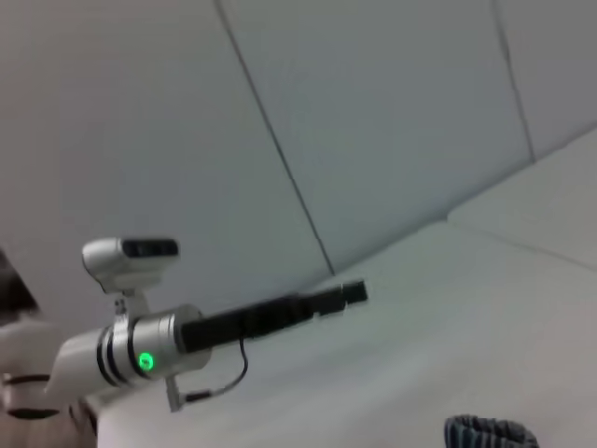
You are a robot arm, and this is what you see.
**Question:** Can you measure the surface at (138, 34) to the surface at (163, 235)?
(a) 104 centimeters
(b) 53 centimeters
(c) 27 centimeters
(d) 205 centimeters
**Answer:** c

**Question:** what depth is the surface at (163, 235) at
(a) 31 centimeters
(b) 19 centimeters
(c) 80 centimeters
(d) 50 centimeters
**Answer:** c

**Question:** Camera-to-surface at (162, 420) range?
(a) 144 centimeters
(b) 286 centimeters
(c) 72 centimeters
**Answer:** c

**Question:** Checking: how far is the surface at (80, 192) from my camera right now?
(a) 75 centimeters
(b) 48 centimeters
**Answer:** a

